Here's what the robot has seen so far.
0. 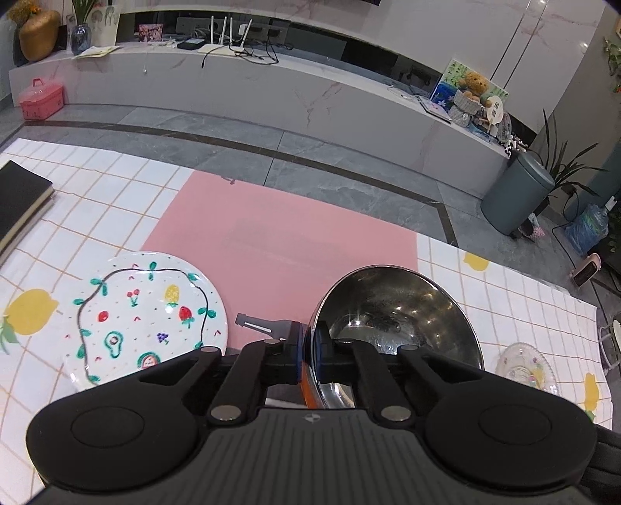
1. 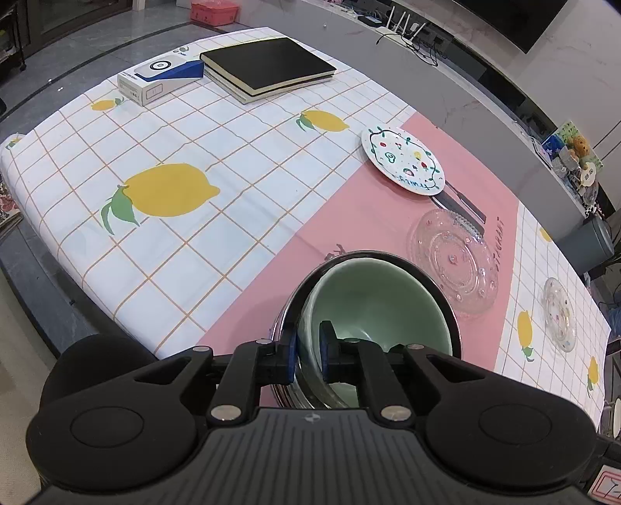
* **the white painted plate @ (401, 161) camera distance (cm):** 40.0
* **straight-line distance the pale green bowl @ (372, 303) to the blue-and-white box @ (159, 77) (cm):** 39.2
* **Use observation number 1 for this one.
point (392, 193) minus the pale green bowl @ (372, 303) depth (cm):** 18.5
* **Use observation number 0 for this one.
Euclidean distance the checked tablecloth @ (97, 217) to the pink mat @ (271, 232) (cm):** 20.9
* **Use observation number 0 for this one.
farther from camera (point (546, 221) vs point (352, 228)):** point (546, 221)
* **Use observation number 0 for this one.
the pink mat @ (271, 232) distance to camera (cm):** 31.5
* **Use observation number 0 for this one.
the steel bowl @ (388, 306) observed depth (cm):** 20.1
